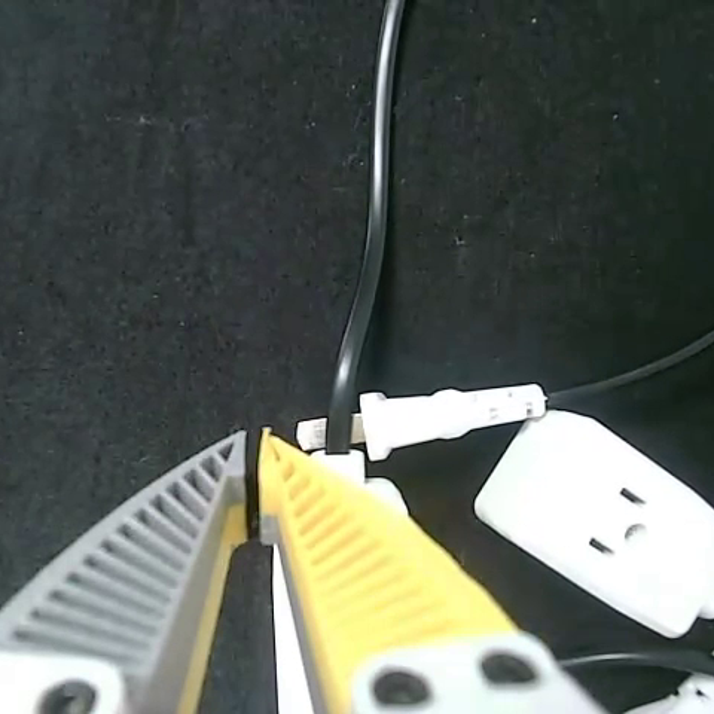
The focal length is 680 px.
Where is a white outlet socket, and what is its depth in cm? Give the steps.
Pixel: (609, 537)
Endpoints: (578, 587), (659, 466)
Apparent span = sqrt((659 - 578)^2 + (587 - 466)^2) = 146 px
Real span: about 2.9 cm
Distance = focal length * real span / apparent span = 680 * 2.9 / 146 = 13.5 cm
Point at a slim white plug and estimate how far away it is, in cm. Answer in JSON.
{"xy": [451, 412], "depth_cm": 14.2}
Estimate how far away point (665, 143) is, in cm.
16.3
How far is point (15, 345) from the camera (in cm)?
16.4
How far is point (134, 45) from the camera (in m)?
0.168
